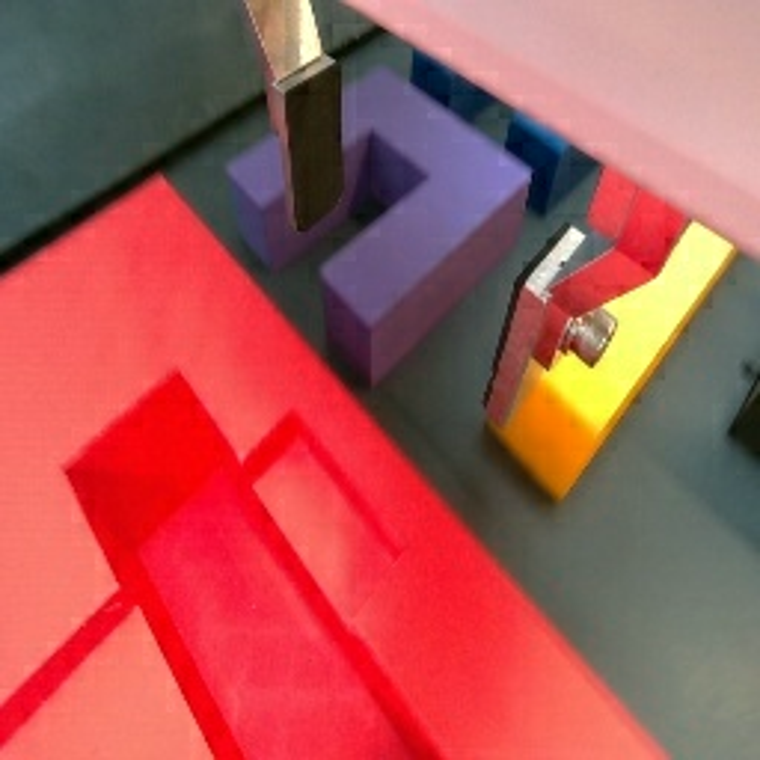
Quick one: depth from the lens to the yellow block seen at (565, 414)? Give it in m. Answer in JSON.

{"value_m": 0.147}

